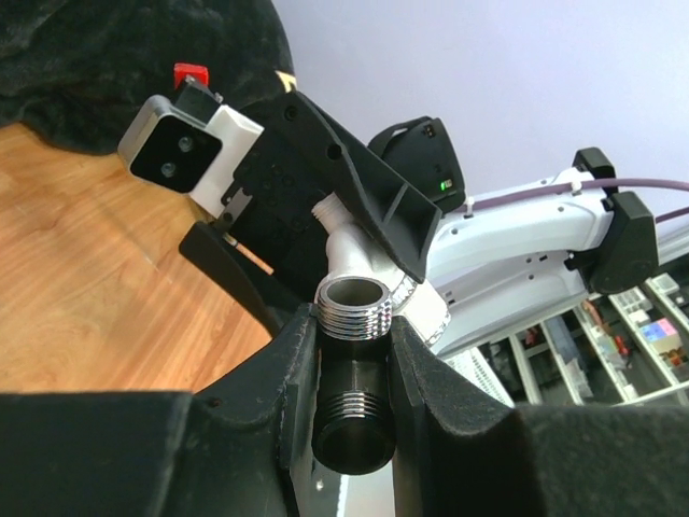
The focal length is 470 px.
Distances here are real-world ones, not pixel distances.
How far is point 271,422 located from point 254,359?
3.7cm

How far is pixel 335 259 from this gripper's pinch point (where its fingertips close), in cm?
6.5

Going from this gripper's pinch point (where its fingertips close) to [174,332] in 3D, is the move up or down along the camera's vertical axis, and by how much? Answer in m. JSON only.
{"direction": "down", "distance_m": 0.050}

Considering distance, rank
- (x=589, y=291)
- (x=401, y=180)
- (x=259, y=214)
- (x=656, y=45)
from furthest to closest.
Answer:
1. (x=656, y=45)
2. (x=589, y=291)
3. (x=259, y=214)
4. (x=401, y=180)

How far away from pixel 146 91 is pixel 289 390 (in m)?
0.395

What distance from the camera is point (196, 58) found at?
0.421 metres

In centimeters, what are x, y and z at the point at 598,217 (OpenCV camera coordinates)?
(21.3, -3.5, 38.3)

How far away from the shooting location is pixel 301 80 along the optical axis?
711mm

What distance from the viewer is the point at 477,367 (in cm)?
95.8

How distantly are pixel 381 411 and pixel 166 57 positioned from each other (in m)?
0.388

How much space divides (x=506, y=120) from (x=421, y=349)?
26.93 inches

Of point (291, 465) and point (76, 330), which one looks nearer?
point (291, 465)

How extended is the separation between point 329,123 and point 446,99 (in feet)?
1.721

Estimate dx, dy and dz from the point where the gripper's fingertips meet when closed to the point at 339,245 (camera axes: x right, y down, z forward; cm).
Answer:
(-0.6, -2.6, 6.4)

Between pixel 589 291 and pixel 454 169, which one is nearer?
pixel 454 169

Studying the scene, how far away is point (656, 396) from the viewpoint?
3.698 m

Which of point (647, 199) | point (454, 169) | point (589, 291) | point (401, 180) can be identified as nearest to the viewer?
point (401, 180)

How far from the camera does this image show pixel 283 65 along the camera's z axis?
53.1cm

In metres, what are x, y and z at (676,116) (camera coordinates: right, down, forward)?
(0.500, -0.213, 0.678)

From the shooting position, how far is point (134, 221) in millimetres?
467

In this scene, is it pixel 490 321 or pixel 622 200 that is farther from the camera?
pixel 490 321

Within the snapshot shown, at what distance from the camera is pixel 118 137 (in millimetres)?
444

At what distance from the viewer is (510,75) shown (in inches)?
26.66

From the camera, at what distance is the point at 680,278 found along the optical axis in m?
4.232

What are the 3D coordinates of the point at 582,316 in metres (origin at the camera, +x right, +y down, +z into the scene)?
(2.400, 0.580, 4.574)

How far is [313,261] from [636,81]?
65.1cm

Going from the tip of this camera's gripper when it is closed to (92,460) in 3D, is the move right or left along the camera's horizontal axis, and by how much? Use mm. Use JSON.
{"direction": "left", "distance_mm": 21}
